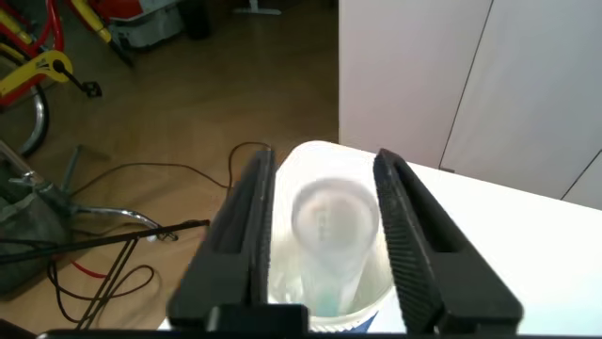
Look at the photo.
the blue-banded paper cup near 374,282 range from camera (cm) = 14
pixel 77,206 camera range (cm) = 119
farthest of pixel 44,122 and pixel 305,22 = pixel 305,22
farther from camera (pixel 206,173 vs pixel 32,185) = pixel 206,173
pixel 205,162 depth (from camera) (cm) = 150
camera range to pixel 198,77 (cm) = 215
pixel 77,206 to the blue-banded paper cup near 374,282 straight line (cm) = 139
